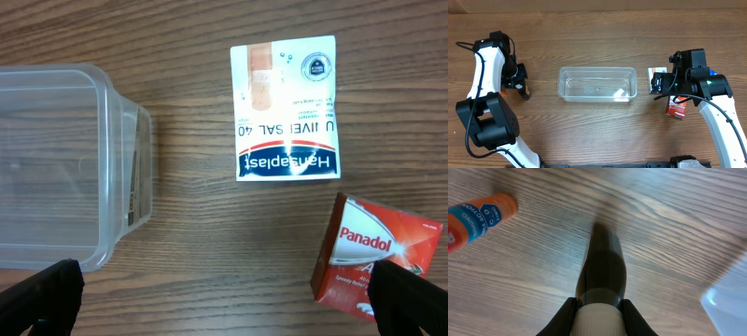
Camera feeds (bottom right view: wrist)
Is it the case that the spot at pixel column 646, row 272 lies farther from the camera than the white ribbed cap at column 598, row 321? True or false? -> true
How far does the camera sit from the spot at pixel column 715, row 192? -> 14.4 cm
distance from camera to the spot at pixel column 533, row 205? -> 16.1 cm
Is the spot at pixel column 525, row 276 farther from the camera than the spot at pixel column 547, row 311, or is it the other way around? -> the spot at pixel column 547, row 311
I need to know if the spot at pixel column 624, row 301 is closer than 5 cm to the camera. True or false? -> false
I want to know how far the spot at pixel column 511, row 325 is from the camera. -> 27.6 cm
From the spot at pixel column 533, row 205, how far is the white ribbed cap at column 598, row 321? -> 14.1 cm
